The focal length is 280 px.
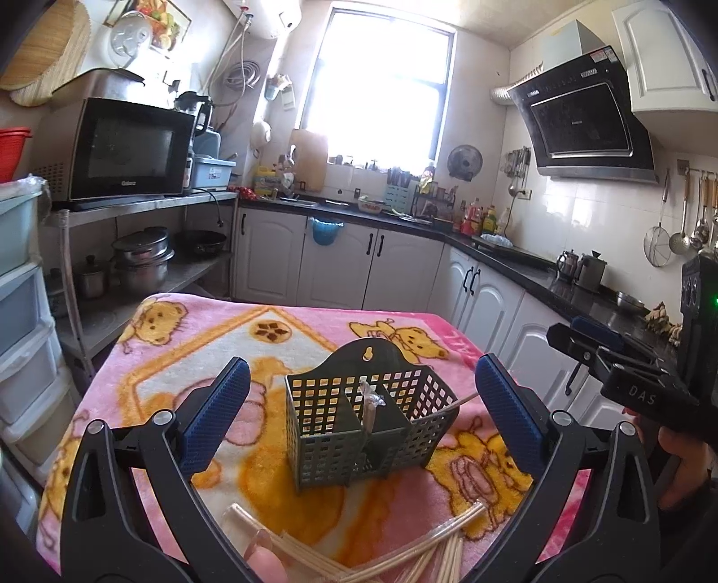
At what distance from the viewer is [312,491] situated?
24.4cm

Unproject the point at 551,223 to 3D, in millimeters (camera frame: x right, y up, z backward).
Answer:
(1159, 376, -1337)

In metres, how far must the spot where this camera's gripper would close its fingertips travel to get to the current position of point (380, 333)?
0.521

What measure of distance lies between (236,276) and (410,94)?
1976 millimetres

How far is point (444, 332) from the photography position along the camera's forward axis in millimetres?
713

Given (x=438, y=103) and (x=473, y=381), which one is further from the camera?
(x=438, y=103)

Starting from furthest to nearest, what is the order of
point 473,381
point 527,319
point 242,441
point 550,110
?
point 550,110 > point 527,319 > point 473,381 > point 242,441

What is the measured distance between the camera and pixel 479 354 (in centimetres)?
61.7

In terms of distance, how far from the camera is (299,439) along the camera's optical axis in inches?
8.06

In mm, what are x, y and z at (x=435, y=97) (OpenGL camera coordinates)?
(652, 1608, -1895)

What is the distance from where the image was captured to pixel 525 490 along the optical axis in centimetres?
25.2

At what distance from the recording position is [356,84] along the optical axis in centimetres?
184.4

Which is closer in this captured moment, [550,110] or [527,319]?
[527,319]

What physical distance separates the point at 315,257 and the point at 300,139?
38.71 inches

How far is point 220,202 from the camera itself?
1.423 metres

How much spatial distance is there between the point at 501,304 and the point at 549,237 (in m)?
0.786

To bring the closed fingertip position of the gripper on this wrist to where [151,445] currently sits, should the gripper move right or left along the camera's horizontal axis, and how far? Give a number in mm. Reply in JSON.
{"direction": "left", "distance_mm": 55}

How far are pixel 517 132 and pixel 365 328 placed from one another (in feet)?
6.922

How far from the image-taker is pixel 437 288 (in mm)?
1633

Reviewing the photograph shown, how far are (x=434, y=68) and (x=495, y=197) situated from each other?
4.229 ft

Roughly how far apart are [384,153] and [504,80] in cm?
140.3

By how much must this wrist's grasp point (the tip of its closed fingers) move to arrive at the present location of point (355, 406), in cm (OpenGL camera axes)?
(-0.3, -10.7, -17.7)

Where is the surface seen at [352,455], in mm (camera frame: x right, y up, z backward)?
(-6, -169, -239)

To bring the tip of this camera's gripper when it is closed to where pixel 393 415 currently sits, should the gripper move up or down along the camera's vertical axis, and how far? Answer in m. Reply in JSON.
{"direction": "down", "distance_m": 0.102}

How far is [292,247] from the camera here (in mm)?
1575

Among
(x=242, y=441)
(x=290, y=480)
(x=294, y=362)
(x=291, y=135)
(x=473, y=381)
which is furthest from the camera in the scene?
(x=291, y=135)

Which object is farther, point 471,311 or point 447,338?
point 471,311
